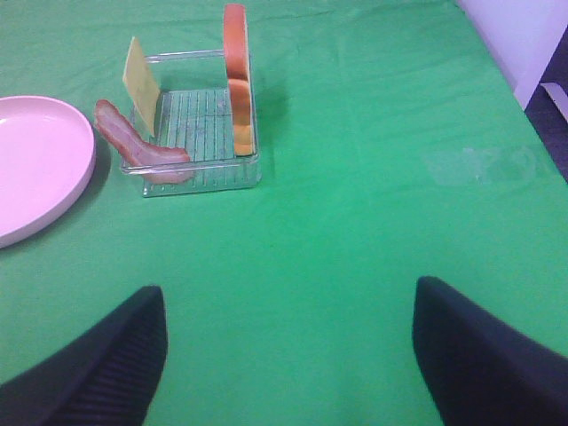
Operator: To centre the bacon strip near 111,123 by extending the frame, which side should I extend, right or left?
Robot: left
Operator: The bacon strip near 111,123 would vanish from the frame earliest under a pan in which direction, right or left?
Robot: right
